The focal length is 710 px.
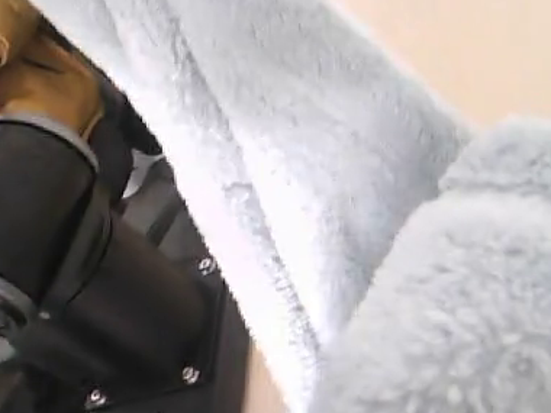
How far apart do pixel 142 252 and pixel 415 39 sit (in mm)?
246

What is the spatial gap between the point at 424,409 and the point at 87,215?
0.282 metres

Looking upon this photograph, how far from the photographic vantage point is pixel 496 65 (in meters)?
0.436

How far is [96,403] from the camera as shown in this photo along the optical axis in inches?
16.37

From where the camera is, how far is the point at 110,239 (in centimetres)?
35.5

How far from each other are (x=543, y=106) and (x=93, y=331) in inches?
10.41

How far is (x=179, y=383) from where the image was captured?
1.278 ft

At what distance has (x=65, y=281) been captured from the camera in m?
0.337

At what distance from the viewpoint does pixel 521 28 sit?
0.443 m

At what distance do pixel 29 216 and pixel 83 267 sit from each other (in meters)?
0.036

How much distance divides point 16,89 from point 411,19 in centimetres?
71.3

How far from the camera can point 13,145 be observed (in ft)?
1.117

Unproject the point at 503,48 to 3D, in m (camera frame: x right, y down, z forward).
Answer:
(0.133, -0.093, 0.442)

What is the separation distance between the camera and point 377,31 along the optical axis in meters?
0.534

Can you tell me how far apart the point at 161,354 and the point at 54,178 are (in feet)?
0.372

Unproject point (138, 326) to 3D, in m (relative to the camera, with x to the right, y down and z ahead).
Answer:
(-0.072, 0.064, 0.372)

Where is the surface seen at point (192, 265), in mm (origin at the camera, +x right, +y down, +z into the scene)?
(-51, 36, 431)

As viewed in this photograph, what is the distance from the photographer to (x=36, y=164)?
1.117ft
